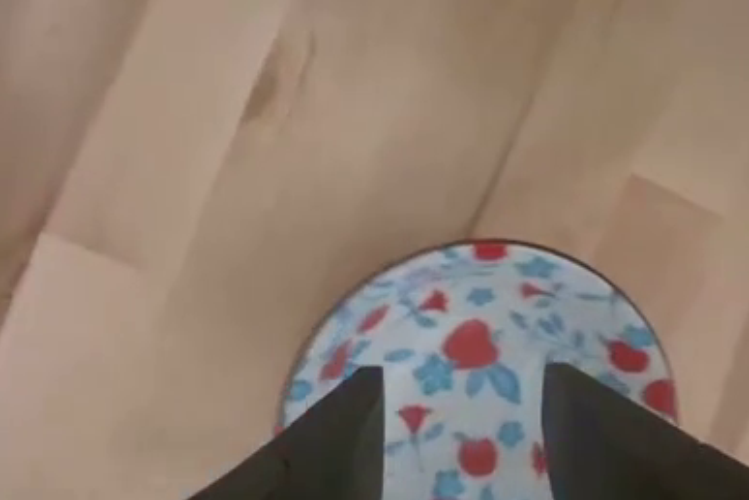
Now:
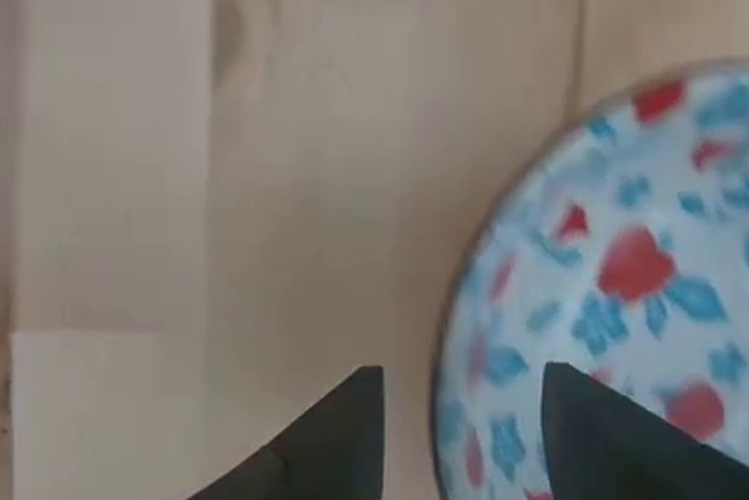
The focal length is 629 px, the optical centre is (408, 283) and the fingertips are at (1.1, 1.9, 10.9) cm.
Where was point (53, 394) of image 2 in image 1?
[53, 285]
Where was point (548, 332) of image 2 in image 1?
[397, 367]
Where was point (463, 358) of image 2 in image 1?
[321, 358]
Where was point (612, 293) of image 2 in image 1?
[450, 359]
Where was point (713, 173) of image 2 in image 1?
[532, 305]
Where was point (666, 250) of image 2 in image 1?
[495, 343]
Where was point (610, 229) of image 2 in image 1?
[461, 315]
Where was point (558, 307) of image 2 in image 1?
[410, 353]
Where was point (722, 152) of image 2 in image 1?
[539, 294]
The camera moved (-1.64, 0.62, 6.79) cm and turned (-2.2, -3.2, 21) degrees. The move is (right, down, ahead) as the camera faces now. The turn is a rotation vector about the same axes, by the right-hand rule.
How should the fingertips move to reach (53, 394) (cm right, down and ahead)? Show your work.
In image 1: (53, 285)
Lens distortion: small
With the camera's turn undone = (53, 285) rotated by (2.2, 3.2, -21) degrees = (117, 379)
Parallax in x = 117 - 53 = 64 px
Pixels from centre = 117 - 408 = -291 px
Depth = (focal length · move right - pixels from centre · move ahead) / parallax = (629 · (-1.64) - (-291) · 6.79) / 64 = (-1031.56 - (-1975.89)) / 64 = 944.33 / 64 = 14.8 cm
Right of the camera = (x - centre x) · depth / focal length = (53 - 408) · 14.8 / 629 = -8.4 cm
Down from the camera = (y - centre y) · depth / focal length = (394 - 283) · 14.8 / 629 = 2.6 cm
Offset = (right, down, depth) - fingertips = (-8.4, 2.6, 14.8) - (1.1, 1.9, 10.9) = (-9.5, 0.7, 3.9) cm
Between the fingers? no
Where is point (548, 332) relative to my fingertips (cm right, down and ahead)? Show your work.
In image 1: (397, 367)
Lens distortion: small
With the camera's turn undone = (397, 367) rotated by (2.2, 3.2, -21) degrees = (458, 335)
Parallax in x = 458 - 548 = -90 px
Pixels from centre = 458 - 408 = 50 px
Depth = (focal length · move right - pixels from centre · move ahead) / parallax = (629 · (-1.64) - 50 · 6.79) / (-90) = (-1031.56 - 339.5) / (-90) = -1371.06 / (-90) = 15.2 cm
Right of the camera = (x - centre x) · depth / focal length = (548 - 408) · 15.2 / 629 = 3.4 cm
Down from the camera = (y - centre y) · depth / focal length = (332 - 283) · 15.2 / 629 = 1.2 cm
Offset = (right, down, depth) - fingertips = (3.4, 1.2, 15.2) - (1.1, 1.9, 10.9) = (2.3, -0.7, 4.3) cm
Between the fingers? no
